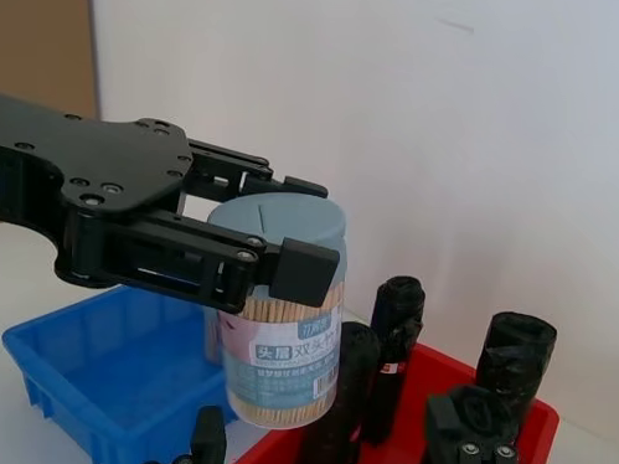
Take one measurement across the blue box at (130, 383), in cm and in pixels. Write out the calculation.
True size ~ 16.3 cm
Opposite edges: (53, 419), (202, 351)
Size in pixels = sqrt((202 - 53)**2 + (419 - 351)**2) = 164 px
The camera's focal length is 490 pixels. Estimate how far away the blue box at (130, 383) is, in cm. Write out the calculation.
Depth = focal length * true size / size in pixels = 490 * 16.3 / 164 = 48.7 cm
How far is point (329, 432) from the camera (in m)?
0.329
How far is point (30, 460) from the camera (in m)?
0.393
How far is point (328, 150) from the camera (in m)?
0.587
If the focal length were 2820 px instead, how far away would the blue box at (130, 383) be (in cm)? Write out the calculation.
Depth = focal length * true size / size in pixels = 2820 * 16.3 / 164 = 280.3 cm
